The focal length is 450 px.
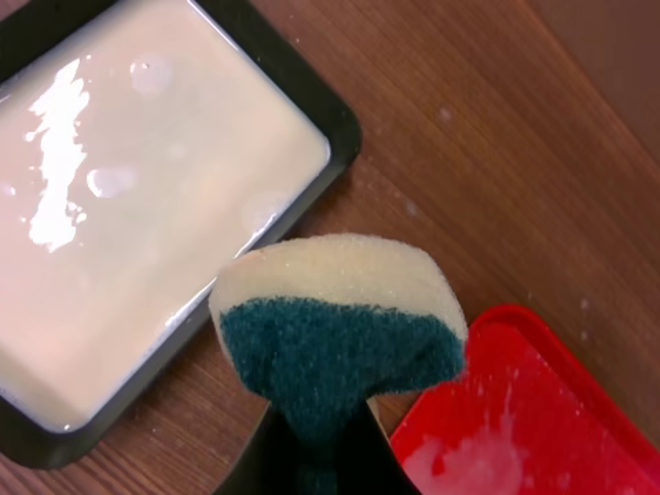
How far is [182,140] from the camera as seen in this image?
0.944 feet

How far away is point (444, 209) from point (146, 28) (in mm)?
251

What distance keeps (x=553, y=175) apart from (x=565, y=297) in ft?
0.362

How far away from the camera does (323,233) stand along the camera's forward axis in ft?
1.050

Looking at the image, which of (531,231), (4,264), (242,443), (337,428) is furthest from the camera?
(531,231)

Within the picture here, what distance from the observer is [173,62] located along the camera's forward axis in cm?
29.2

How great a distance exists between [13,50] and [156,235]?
0.417ft

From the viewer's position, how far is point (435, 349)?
8.3cm

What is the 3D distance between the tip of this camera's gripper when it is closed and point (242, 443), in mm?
214

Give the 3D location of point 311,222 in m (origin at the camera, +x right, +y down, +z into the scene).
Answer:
(-0.013, -0.018, 0.318)

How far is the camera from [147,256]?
27.2 cm

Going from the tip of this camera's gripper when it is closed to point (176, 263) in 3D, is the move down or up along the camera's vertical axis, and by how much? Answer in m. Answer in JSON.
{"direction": "up", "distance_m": 0.024}

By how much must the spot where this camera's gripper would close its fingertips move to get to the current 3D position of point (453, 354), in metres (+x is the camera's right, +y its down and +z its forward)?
(0.026, -0.014, -0.010)

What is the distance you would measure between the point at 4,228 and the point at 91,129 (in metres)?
0.076

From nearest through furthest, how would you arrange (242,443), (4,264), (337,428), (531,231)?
(337,428) < (4,264) < (242,443) < (531,231)

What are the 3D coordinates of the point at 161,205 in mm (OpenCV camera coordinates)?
(-106, -26, 278)

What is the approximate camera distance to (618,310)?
41.5 cm

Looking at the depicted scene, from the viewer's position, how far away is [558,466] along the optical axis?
0.365 metres

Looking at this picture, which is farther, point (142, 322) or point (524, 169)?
point (524, 169)

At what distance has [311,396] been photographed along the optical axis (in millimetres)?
79

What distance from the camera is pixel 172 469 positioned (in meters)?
0.266

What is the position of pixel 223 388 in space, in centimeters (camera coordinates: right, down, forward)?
(-6.8, 9.0, 28.2)

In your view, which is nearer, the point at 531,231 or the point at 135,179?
the point at 135,179

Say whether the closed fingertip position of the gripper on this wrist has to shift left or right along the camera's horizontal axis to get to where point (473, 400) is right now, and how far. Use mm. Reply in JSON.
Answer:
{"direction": "right", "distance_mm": 113}

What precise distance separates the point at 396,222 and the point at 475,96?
140 mm

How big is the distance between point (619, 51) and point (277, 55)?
376 millimetres

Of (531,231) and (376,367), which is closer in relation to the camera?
(376,367)
